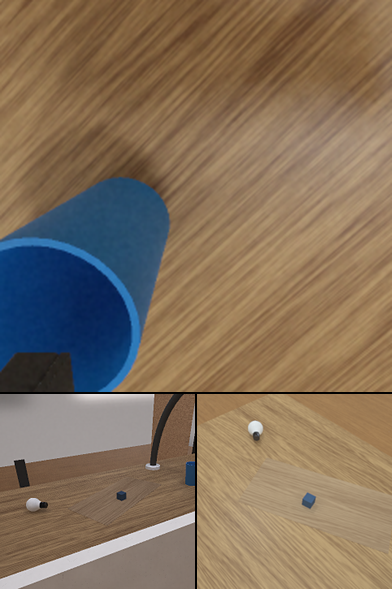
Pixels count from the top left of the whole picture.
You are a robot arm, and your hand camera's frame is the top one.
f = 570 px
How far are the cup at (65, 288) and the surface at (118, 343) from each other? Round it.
2 inches
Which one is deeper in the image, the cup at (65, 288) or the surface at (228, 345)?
the surface at (228, 345)
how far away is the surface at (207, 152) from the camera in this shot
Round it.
12 inches
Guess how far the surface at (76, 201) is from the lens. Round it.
11 inches
